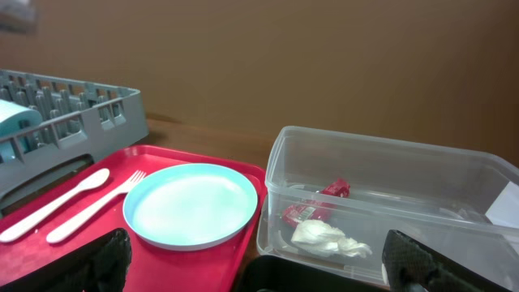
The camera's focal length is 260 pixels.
(1) teleop check: sideways distance from claw to the white tissue at (318, 238)?
[A] 6.8 cm to the right
[B] 6.8 cm to the left
Solution: A
(2) Along the gripper's forward direction, how far do the fingertips have left to the white tissue at (318, 238)?
[A] 4.5 cm
[B] 15.4 cm
[C] 8.3 cm
[D] 28.5 cm
Solution: B
